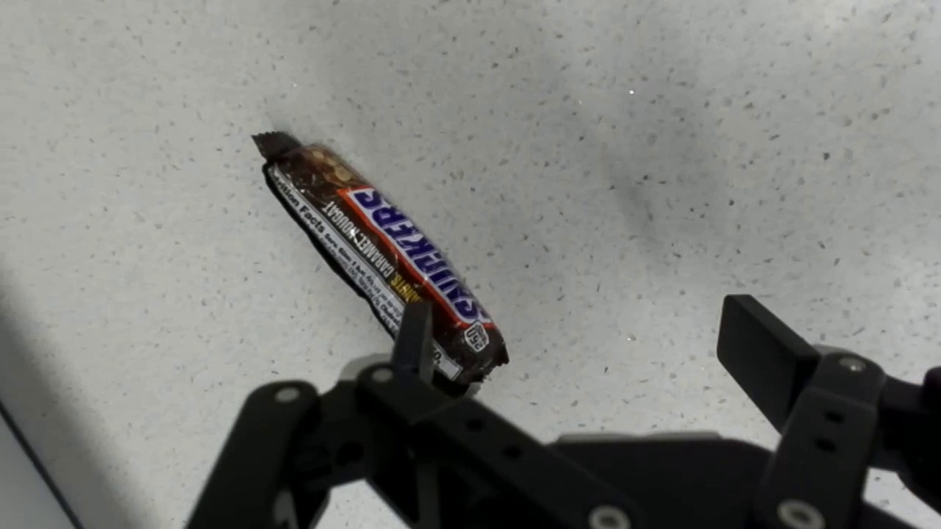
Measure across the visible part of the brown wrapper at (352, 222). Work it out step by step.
True size ≈ 13.1 cm
Edge pixels: (272, 132), (488, 373)
Size in pixels = sqrt((488 - 272)^2 + (373 - 132)^2) = 324 px
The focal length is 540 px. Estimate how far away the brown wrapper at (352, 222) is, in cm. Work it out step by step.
Depth = focal length * true size / size in pixels = 540 * 13.1 / 324 = 21.8 cm
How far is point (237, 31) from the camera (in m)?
0.232
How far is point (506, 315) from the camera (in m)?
0.234
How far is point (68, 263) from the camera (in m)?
0.307
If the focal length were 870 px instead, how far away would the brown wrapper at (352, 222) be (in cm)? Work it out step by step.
Depth = focal length * true size / size in pixels = 870 * 13.1 / 324 = 35.2 cm
